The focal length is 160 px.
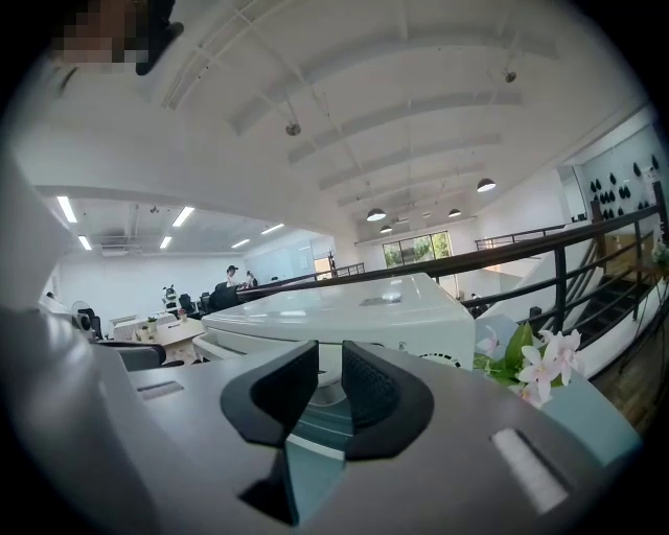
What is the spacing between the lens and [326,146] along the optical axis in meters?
2.69

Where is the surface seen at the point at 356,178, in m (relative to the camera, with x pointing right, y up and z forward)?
(0.605, 2.213, 3.703)

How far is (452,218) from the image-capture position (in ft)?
15.44

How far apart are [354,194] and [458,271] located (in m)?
4.37

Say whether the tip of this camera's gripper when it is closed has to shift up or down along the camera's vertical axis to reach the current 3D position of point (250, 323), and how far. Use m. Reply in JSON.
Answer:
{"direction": "down", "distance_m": 0.027}

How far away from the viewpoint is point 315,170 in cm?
334.9

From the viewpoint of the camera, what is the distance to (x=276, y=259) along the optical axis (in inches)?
215.10

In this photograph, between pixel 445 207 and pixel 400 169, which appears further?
pixel 445 207

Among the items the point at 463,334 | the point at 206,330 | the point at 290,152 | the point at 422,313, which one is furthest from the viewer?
the point at 290,152

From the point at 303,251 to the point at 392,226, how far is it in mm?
3276

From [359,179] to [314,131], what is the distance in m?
1.78

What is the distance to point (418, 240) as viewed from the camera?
5104mm

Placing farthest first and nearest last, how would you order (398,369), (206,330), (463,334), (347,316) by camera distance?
(206,330), (347,316), (463,334), (398,369)

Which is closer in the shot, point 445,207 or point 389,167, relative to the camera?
point 389,167

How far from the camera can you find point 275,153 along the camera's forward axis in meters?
2.55

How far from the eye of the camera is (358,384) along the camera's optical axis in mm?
80

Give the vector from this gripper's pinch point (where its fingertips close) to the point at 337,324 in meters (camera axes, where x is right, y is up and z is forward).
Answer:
(0.011, -0.003, 0.035)

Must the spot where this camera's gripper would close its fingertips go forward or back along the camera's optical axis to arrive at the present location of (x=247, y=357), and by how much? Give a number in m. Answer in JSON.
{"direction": "back", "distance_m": 0.037}

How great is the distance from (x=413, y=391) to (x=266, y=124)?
3.20m

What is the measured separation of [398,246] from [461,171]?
10.161 feet

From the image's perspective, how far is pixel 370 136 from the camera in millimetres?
2581

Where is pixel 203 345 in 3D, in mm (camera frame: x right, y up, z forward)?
(-184, -114, 171)

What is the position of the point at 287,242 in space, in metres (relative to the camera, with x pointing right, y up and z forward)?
(-1.600, 0.769, 5.416)

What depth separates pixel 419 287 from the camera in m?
0.20

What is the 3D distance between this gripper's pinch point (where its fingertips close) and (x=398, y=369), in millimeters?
58

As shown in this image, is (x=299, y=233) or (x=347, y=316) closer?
(x=347, y=316)

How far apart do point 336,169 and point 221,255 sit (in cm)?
550.5
